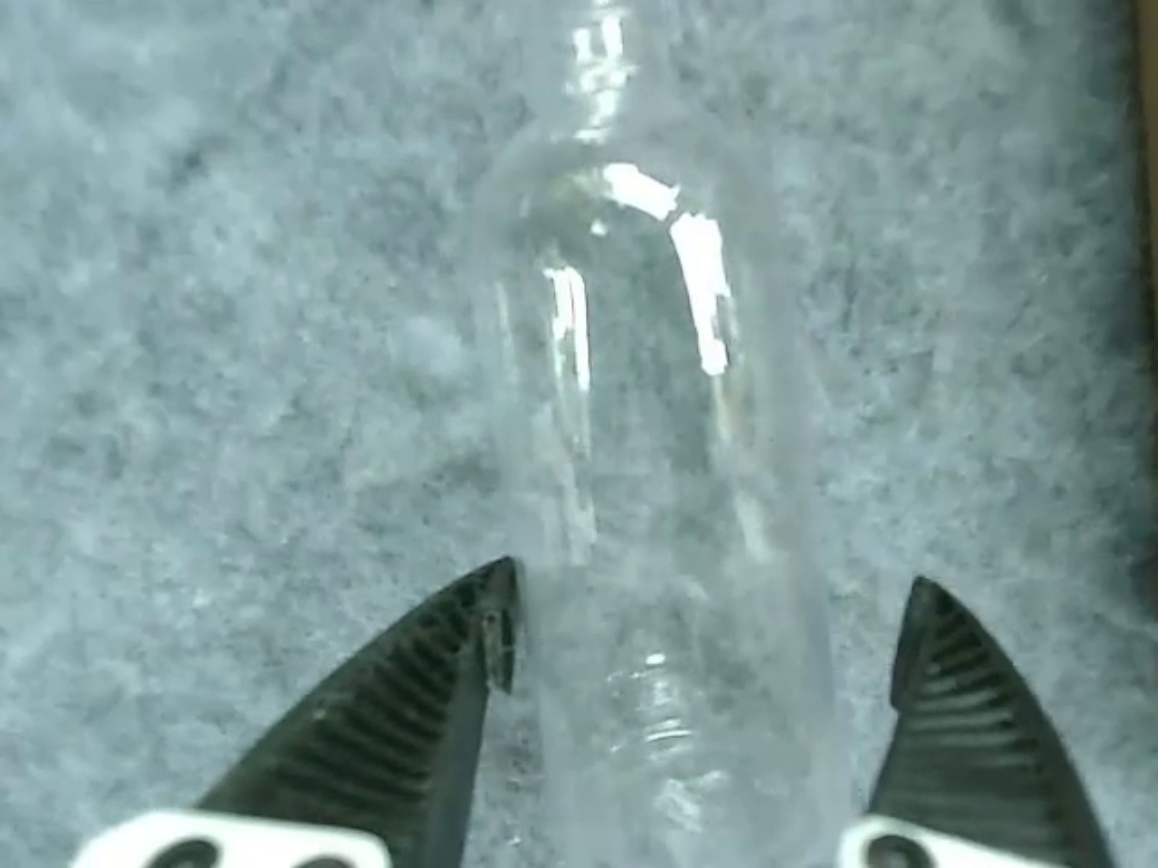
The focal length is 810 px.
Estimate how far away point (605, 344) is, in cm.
12.9
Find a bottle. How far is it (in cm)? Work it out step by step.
Location: (637, 315)
Endpoints: (502, 453), (804, 419)
Apparent span = √((804 − 502)² + (453 − 419)²) = 304 px
Real span ≈ 4.9 cm
Distance from the camera = focal length × real span ÷ apparent span = 810 × 4.9 ÷ 304 = 13.1 cm
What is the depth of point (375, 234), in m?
0.12
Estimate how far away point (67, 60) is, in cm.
12.1
